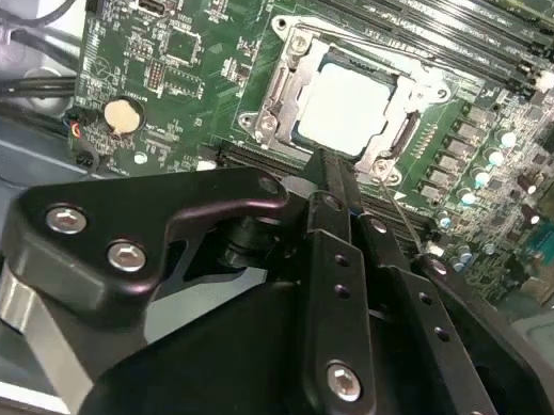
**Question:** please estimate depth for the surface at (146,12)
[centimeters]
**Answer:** 21.8 cm

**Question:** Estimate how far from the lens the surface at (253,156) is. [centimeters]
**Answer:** 24.9 cm

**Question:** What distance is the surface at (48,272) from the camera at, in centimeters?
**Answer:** 6.8 cm

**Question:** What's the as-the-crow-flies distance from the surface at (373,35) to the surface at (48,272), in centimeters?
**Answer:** 19.5 cm

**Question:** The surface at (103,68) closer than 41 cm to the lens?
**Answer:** yes

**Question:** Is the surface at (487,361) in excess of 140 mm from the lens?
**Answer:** no

